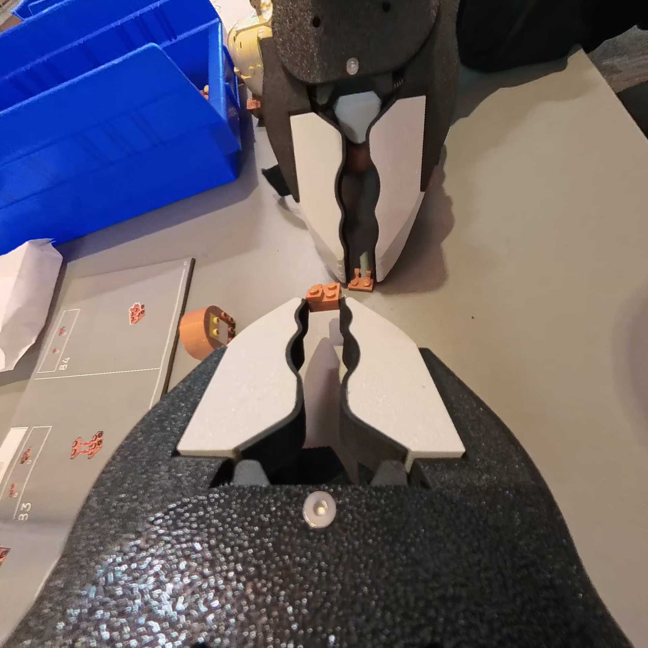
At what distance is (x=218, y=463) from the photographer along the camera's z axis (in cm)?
6.0

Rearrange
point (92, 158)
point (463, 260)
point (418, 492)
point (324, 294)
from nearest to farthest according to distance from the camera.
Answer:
point (418, 492)
point (324, 294)
point (463, 260)
point (92, 158)

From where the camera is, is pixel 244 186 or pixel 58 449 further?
pixel 244 186

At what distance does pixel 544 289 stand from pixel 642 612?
135 mm

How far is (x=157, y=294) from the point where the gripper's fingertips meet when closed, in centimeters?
15.2

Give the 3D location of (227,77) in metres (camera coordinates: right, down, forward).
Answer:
(-0.090, -0.229, 0.253)

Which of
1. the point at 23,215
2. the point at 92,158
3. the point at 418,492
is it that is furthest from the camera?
the point at 23,215

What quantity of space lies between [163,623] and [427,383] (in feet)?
0.23

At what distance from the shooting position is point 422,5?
0.368ft

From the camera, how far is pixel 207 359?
0.290ft

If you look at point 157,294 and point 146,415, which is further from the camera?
point 157,294

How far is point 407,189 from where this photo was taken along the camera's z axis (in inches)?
5.64

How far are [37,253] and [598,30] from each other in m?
0.50

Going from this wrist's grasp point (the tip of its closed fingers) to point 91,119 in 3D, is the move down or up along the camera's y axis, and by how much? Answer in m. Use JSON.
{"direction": "up", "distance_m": 0.130}

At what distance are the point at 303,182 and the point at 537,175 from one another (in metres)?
0.16

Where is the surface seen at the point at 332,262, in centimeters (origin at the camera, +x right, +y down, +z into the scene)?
(0.5, -3.9, 17.0)

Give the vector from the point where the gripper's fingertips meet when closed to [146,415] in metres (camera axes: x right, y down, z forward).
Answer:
(-0.045, 0.034, -0.072)

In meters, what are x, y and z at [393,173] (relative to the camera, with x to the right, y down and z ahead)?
(0.036, -0.078, 0.141)

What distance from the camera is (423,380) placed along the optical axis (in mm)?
81

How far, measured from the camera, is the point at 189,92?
0.608ft

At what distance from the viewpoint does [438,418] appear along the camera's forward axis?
0.07m

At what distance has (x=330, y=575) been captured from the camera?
0.136 ft

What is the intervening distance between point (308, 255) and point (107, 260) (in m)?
0.20

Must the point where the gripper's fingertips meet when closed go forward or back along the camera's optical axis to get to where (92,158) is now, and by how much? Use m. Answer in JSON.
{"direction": "forward", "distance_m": 0.069}

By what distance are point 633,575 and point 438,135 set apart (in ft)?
0.65

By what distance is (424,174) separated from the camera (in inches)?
5.47

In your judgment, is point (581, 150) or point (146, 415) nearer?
point (146, 415)
